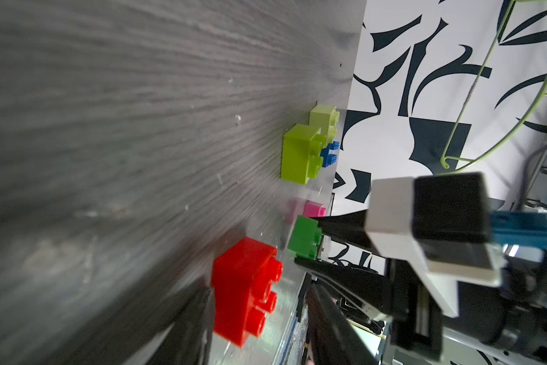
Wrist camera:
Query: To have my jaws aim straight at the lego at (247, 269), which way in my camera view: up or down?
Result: Up.
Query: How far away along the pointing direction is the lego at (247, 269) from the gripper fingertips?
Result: Approximately 0.2 inches.
